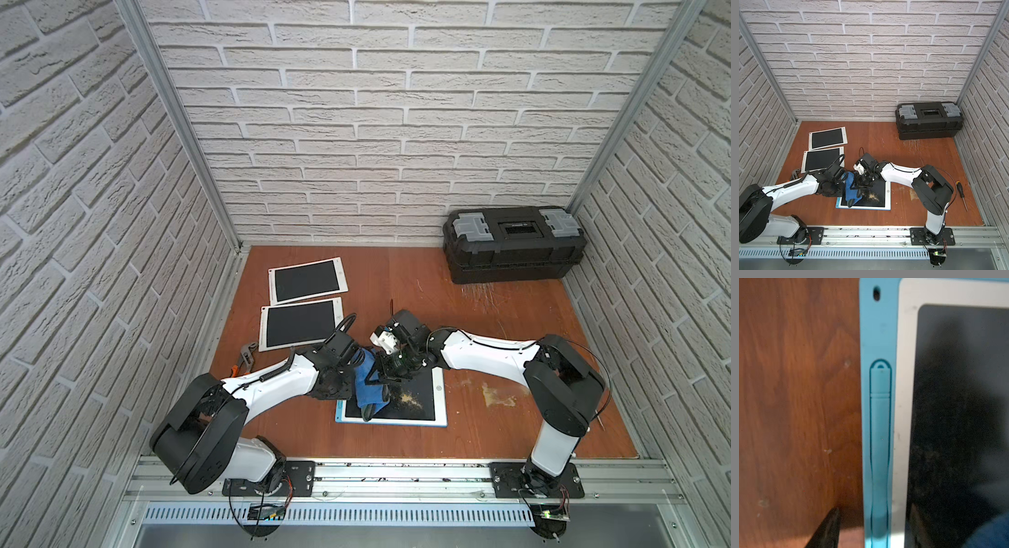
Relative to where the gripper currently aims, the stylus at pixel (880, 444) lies 2 millimetres to the right and 39 millimetres up.
